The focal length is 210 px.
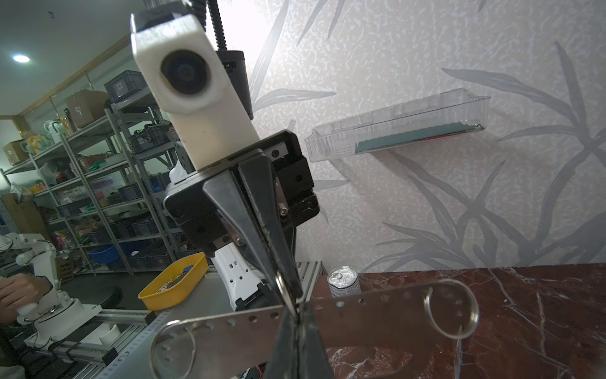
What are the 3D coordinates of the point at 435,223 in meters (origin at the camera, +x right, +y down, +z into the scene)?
(0.382, 0.083, 0.581)

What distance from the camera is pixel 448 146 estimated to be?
1.715 ft

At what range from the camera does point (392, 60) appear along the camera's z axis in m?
0.507

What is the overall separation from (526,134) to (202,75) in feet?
2.190

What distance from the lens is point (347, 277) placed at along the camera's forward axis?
0.524 meters

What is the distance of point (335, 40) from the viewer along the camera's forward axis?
0.529 meters

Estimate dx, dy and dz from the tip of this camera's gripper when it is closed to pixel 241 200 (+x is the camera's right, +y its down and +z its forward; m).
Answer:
(-0.029, -0.046, 0.025)

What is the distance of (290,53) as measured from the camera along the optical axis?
22.43 inches

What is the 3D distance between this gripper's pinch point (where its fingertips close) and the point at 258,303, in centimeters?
33.5

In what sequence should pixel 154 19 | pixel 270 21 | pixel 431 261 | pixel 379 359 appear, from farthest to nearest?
pixel 431 261 → pixel 270 21 → pixel 379 359 → pixel 154 19

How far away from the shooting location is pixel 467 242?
56.8 cm

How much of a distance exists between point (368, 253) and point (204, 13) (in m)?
0.680

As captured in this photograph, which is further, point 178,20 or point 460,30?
point 460,30

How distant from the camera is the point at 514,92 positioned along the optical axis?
45.6 centimetres

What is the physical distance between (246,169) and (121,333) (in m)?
0.859

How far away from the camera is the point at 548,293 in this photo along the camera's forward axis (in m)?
0.416

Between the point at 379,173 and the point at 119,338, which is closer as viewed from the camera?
the point at 379,173

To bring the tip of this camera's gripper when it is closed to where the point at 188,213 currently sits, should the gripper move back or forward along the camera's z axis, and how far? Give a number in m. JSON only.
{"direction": "forward", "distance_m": 0.046}

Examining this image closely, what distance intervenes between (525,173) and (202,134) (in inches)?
27.01

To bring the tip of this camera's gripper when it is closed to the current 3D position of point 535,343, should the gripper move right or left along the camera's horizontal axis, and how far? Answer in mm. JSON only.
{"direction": "right", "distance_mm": 394}

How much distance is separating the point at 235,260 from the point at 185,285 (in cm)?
44.1

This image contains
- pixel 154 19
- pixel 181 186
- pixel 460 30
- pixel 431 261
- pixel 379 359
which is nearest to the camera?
pixel 154 19

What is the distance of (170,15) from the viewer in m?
0.093

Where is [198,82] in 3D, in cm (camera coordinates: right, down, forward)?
(-4.9, -5.1, 10.8)

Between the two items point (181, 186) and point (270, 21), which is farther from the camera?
point (270, 21)

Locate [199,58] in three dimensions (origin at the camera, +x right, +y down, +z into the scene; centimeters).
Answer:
(-4.5, -5.8, 10.1)

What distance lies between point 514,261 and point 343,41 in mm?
678
